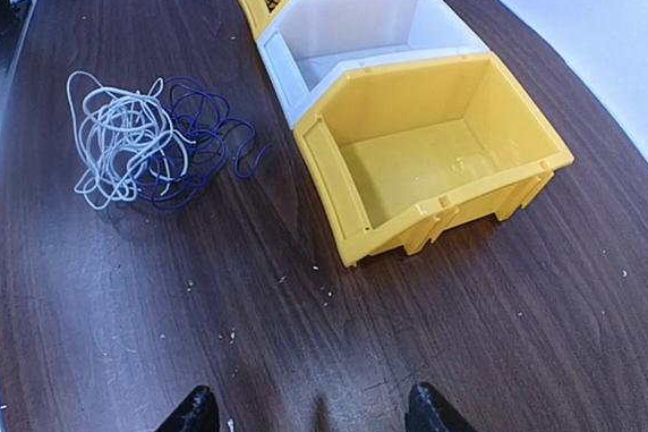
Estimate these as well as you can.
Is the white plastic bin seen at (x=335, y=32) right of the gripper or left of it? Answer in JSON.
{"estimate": "right"}
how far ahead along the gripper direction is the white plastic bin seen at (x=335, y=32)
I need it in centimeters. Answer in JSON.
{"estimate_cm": 34.0}
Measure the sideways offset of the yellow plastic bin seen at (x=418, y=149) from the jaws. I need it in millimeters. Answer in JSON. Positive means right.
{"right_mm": 95}
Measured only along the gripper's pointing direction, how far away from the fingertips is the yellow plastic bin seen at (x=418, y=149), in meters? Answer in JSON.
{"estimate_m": 0.255}
